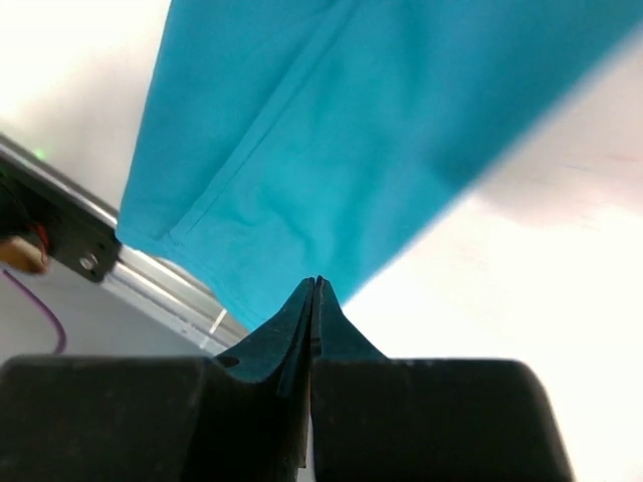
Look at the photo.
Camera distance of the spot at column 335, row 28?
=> 0.189 metres.
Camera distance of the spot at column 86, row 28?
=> 0.228 metres.
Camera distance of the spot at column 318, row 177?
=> 0.242 metres.
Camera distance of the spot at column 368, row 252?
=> 0.261 metres.
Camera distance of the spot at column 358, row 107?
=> 0.210 metres.
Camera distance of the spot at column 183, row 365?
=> 0.034 metres.
